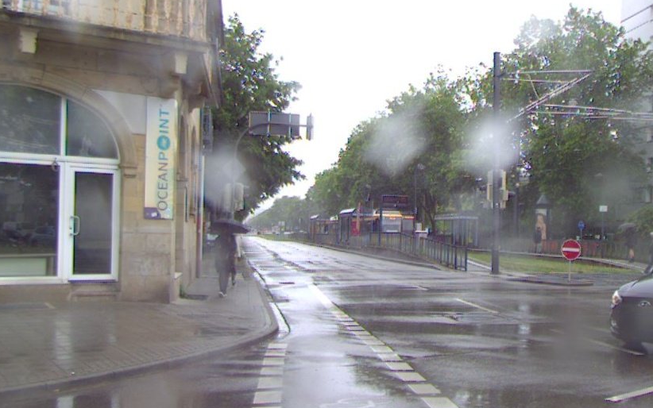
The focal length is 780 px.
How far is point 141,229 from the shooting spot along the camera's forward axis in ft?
48.9

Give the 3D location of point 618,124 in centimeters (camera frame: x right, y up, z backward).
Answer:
(2704, 708, -7123)

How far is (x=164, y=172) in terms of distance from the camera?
15125 millimetres

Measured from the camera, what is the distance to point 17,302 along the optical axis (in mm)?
13355

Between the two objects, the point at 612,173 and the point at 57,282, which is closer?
the point at 57,282

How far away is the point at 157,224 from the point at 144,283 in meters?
1.11

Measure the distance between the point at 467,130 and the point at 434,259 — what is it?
143 feet

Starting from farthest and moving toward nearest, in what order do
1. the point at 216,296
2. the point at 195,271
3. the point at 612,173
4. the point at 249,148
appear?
the point at 612,173, the point at 249,148, the point at 195,271, the point at 216,296

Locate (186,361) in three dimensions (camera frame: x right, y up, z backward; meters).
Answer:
(-1.67, -1.82, -9.43)

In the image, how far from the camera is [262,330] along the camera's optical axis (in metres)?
11.7

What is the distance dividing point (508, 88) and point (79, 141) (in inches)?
2452

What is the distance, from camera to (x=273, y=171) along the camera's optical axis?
150ft

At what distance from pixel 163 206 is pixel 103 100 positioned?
2160mm

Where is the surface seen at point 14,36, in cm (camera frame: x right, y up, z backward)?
(-505, 261, -1309)

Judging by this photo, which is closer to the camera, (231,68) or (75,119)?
(75,119)

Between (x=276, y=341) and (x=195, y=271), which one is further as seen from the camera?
(x=195, y=271)

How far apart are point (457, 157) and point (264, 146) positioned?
101ft

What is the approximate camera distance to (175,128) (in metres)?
18.0

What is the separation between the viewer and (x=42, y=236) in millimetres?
17335

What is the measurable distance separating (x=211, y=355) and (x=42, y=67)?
22.3 ft

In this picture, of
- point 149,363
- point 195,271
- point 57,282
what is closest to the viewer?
point 149,363

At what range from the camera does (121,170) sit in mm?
14694

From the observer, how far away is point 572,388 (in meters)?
23.2
